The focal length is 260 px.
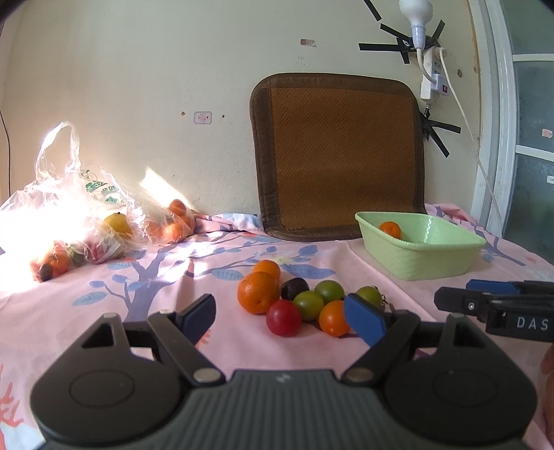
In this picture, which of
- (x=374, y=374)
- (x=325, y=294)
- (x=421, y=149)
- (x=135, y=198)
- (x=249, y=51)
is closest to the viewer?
(x=374, y=374)

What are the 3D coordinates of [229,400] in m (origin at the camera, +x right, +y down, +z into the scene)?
(-0.012, 0.037, 0.049)

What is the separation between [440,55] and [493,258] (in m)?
0.441

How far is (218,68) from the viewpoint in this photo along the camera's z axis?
1.317ft

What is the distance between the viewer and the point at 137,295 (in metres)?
0.243

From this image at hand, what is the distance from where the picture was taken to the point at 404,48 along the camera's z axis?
440 mm

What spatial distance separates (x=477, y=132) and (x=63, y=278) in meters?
1.001

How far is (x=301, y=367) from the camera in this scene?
0.570 ft

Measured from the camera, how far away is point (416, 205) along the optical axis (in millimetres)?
562

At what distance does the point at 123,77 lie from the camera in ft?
1.179

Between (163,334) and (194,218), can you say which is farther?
(194,218)

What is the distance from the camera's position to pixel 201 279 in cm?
28.9

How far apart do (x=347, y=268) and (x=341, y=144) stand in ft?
0.917

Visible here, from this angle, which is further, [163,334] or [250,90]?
[250,90]

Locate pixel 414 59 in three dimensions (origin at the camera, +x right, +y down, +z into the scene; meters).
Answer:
(0.322, -0.438, 0.457)

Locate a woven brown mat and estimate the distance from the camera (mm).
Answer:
(339,156), 493 mm

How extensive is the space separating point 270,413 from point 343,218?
0.507 meters

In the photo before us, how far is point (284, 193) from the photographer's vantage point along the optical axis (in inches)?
19.71

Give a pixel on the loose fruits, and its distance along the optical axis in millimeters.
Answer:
(294, 305), 211 millimeters
